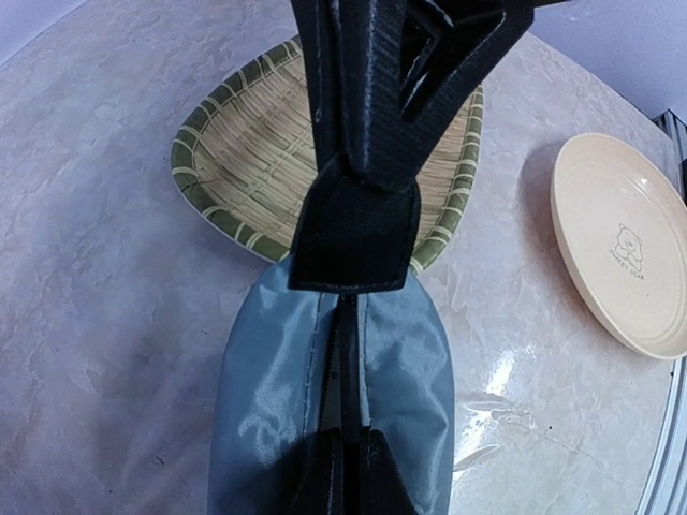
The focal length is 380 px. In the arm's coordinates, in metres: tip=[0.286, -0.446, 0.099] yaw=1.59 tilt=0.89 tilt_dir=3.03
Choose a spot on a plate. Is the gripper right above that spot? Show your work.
Plate: at (618, 214)
Where the gripper would land: (349, 445)
Gap right in the image ≈ 0.252 m
Gap up in the image ≈ 0.147 m
Image right, in the arm's axes = (cos(yaw), sin(yaw)) = (cos(1.59), sin(1.59)) = (-0.019, 1.000)
Image up, in the arm's axes = (-sin(yaw), cos(yaw)) = (-1.000, -0.019)
Move = gap right × image right + gap up × image up = 0.252 × (-0.019, 1.000) + 0.147 × (-1.000, -0.019) = (-0.152, 0.249) m
Target = tip + move = (0.286, -0.446) + (-0.152, 0.249) = (0.134, -0.197) m
Length of the move = √((-0.152)² + 0.249²) = 0.292 m
Lined up (within 0.02 m)? 0.292 ≥ 0.02, so no
